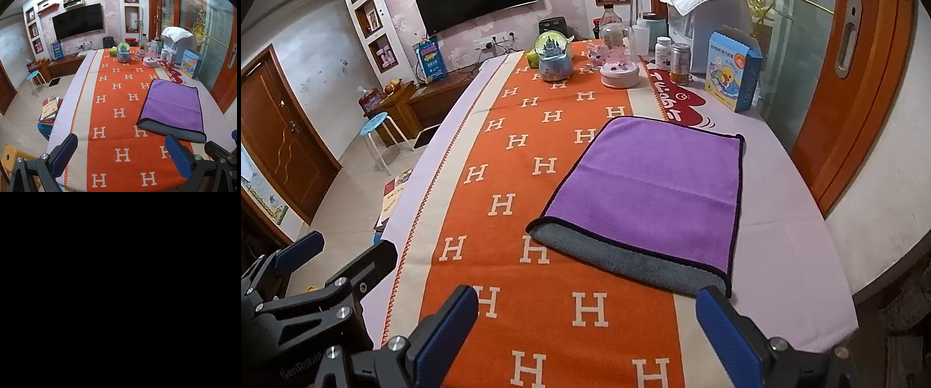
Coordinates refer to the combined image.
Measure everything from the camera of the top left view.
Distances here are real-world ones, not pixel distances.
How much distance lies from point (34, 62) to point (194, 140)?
299.8cm

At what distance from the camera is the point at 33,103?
5.367ft

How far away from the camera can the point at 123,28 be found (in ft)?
6.163

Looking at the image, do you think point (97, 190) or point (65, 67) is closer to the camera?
point (97, 190)

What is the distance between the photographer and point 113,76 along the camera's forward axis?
62.8cm

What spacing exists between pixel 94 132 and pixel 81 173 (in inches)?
6.31

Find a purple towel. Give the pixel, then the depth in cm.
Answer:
(173, 105), 43.1 cm

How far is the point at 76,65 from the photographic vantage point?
207.7cm

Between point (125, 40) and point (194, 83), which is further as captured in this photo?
point (125, 40)

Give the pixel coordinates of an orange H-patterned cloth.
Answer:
(119, 112)

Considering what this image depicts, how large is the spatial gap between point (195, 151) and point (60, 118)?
0.586m

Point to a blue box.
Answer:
(190,63)

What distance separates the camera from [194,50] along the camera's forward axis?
514mm

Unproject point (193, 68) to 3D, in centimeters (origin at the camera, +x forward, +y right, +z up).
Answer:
(55.3, 50.2, 20.0)

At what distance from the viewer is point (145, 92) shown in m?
0.510

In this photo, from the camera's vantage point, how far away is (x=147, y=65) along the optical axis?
2.274 ft

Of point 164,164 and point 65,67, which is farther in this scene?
point 65,67

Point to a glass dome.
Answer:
(150, 57)

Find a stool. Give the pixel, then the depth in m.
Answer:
[33,75], 1.581 m

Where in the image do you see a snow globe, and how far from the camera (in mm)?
(123, 52), 725 mm

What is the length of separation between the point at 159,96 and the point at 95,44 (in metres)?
2.203

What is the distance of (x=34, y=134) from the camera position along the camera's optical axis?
3.766ft

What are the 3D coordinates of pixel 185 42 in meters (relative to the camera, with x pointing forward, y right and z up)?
(0.589, 0.499, 0.419)
